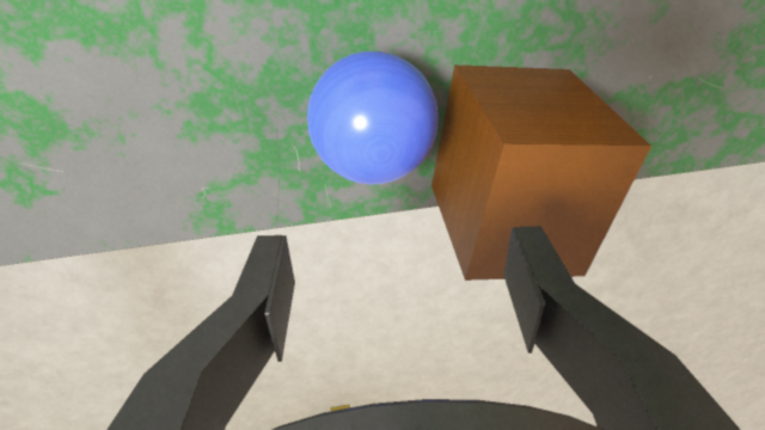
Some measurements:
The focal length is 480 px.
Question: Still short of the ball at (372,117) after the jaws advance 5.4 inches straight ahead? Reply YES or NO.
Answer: NO

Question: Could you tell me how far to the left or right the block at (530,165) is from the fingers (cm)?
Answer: 5.2 centimetres to the right

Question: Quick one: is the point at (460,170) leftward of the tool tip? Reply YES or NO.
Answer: NO

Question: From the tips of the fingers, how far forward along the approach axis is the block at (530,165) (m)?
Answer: 0.048 metres

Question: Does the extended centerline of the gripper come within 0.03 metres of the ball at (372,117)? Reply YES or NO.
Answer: YES

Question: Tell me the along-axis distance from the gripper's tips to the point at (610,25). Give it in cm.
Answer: 12.7 centimetres

